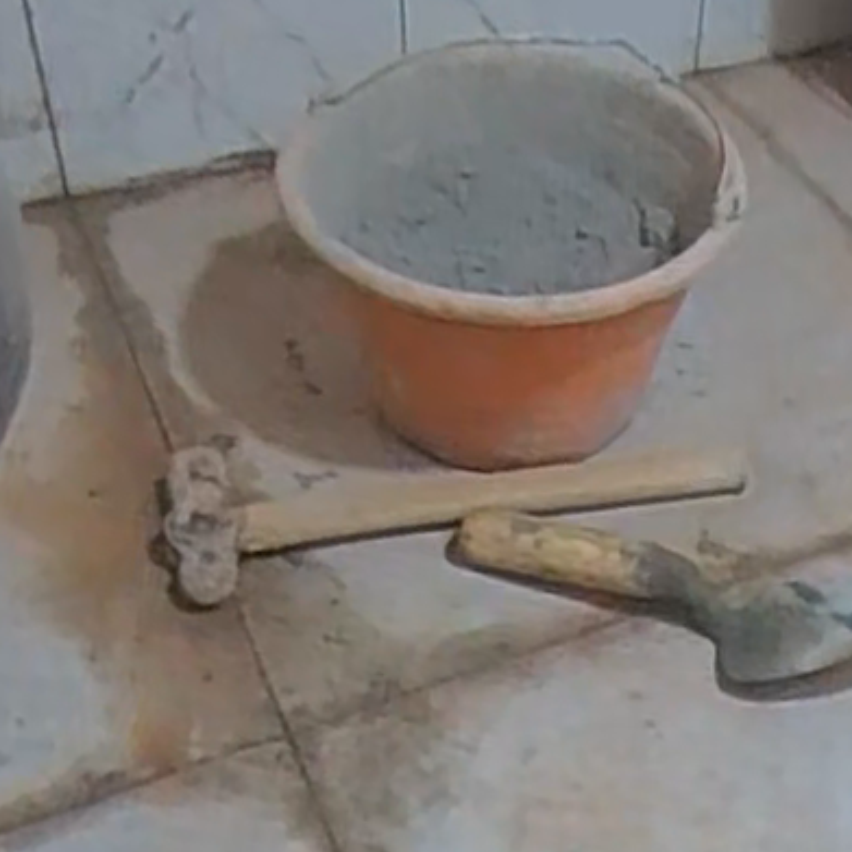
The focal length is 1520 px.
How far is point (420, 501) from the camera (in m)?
0.805
